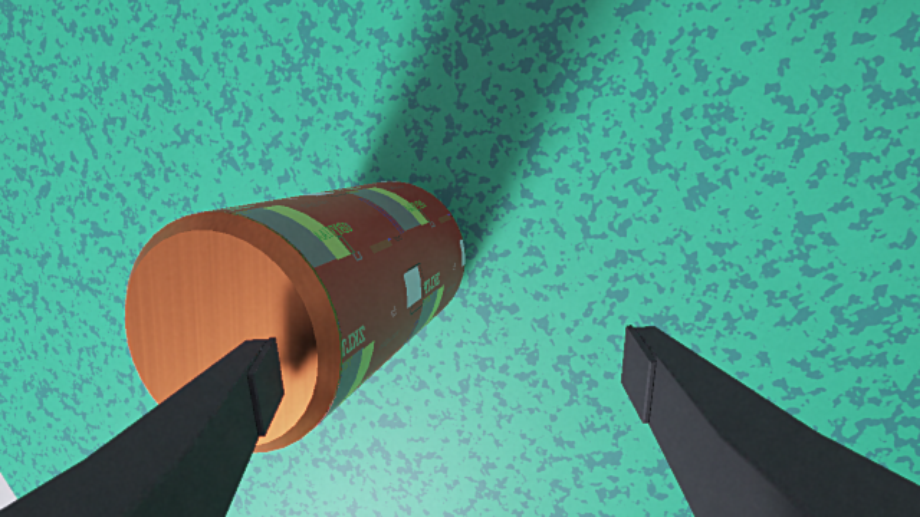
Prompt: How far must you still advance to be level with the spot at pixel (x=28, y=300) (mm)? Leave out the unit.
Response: 190

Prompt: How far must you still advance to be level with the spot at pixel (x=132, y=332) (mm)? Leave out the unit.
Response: 18

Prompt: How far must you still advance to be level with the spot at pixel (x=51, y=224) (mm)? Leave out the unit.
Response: 189

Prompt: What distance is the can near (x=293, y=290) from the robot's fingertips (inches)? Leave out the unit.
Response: 1.6

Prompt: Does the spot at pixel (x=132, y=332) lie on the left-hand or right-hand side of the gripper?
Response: left

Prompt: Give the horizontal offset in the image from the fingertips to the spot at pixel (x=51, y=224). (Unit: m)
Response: left: 0.222

